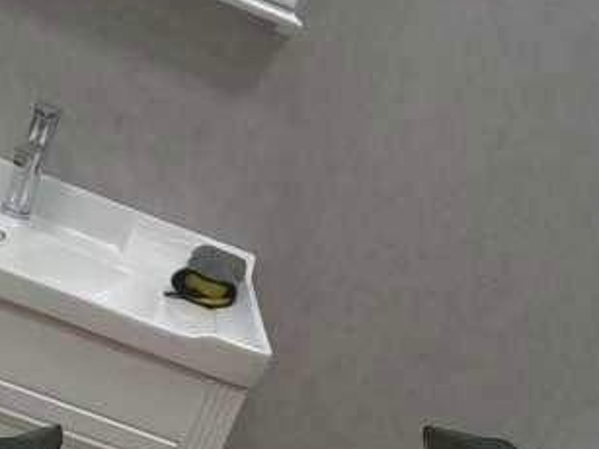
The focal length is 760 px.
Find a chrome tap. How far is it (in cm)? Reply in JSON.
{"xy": [28, 157], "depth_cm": 118.4}
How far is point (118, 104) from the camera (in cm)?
125.1
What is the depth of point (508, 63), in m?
1.217
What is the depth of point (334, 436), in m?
1.376
